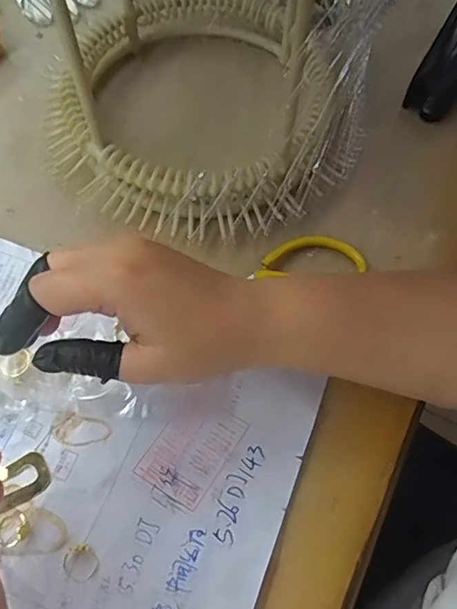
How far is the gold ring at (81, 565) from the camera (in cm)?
29.0
